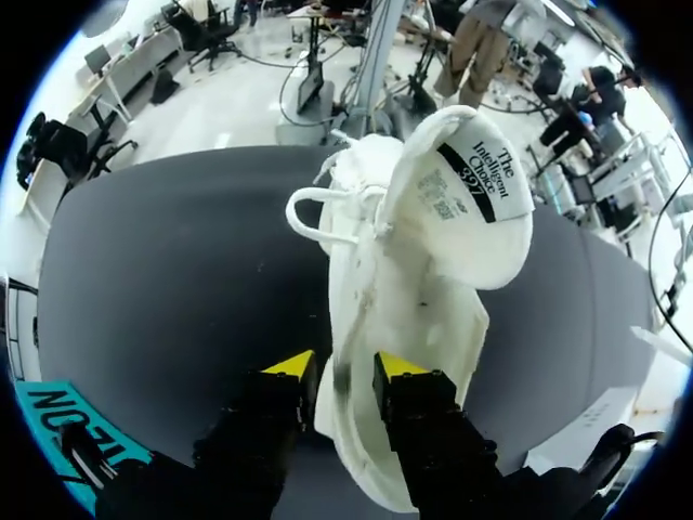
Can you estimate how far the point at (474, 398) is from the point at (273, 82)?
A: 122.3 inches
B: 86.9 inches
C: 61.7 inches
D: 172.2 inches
B: 86.9 inches
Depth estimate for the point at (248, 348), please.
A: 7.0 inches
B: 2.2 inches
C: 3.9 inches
A: 7.0 inches
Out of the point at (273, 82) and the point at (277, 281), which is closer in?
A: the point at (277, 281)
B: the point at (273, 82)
A: the point at (277, 281)
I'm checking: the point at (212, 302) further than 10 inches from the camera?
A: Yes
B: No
B: No
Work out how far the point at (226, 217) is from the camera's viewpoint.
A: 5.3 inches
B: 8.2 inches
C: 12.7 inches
B: 8.2 inches
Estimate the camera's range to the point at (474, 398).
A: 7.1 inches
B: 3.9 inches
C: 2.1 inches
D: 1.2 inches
A: 7.1 inches
